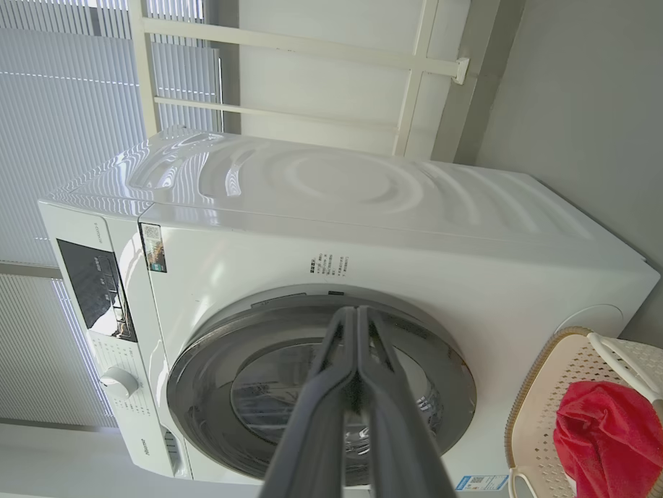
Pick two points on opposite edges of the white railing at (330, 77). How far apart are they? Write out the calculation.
Real span ≈ 91.9 cm
Endpoints: (138, 77), (464, 77)
Span in pixels = 464 - 138 = 326 px
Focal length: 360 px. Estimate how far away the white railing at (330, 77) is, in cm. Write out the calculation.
Depth = focal length · real span / span in pixels = 360 · 91.9 / 326 = 101.5 cm
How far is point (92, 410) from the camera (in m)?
1.827
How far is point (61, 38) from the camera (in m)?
1.028
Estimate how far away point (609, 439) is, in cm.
39.0
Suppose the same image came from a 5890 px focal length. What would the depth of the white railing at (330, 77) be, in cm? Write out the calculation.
Depth = focal length · real span / span in pixels = 5890 · 91.9 / 326 = 1660.4 cm
